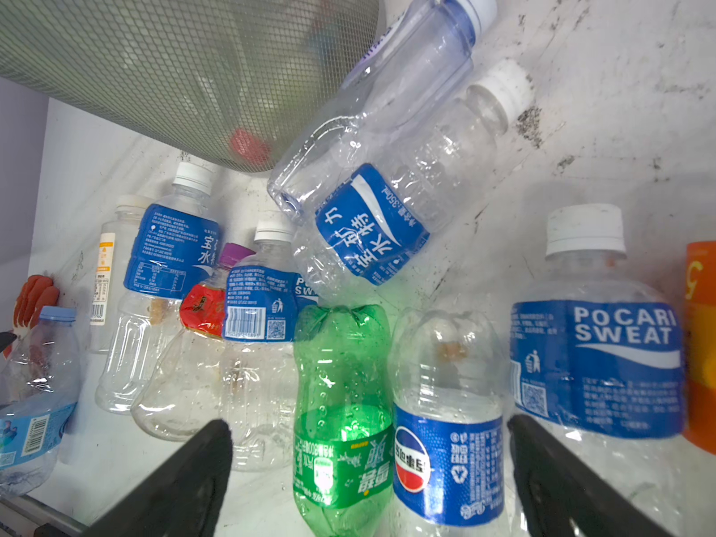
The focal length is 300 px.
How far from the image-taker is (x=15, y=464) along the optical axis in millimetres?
362

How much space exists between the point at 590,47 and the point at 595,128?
0.162ft

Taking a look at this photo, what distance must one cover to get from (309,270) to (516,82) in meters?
0.149

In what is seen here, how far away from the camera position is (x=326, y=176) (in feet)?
0.676

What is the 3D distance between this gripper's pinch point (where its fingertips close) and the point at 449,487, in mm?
74

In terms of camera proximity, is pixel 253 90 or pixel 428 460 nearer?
pixel 428 460

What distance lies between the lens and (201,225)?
0.279 metres

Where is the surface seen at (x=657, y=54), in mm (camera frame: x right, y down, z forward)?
(170, -114, 162)

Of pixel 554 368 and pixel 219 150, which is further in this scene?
pixel 219 150

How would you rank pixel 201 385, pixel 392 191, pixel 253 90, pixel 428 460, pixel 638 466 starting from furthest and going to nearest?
pixel 201 385 > pixel 253 90 > pixel 392 191 > pixel 428 460 > pixel 638 466

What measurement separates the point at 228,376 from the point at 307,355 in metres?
0.060

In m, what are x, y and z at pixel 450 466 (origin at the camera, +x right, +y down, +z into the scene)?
(0.043, 0.085, 0.139)

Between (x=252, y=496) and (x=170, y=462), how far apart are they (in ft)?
0.758

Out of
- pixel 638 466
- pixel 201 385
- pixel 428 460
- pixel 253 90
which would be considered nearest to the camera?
pixel 638 466

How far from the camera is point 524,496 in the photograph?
0.283 feet

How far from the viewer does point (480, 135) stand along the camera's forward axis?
0.157 metres

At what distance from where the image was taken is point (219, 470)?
91mm

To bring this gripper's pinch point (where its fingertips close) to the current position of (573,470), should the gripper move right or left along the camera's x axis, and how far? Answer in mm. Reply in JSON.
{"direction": "right", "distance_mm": 47}

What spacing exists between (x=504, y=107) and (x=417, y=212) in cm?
7.0

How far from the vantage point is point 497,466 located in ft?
0.475

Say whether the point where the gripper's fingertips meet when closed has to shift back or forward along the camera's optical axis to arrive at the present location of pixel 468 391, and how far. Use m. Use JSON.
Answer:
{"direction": "forward", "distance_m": 0.045}

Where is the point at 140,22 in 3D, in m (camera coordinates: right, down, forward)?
(-0.098, -0.104, 0.136)

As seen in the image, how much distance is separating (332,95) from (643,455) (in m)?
0.236

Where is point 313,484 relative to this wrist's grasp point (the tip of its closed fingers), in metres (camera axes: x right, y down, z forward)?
(-0.026, 0.061, 0.070)

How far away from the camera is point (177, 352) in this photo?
23.6 cm

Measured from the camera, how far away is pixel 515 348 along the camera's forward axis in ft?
0.474

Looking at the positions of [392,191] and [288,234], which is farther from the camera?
[288,234]
